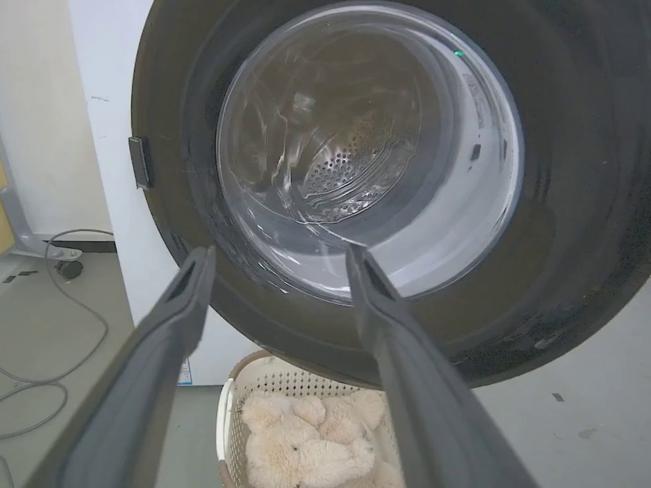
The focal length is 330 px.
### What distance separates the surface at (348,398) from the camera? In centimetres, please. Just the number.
57.8

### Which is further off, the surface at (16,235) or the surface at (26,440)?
surface at (16,235)

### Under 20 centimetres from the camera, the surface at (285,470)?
no

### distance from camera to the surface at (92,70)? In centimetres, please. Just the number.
33.5

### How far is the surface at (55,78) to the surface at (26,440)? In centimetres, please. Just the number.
83.4

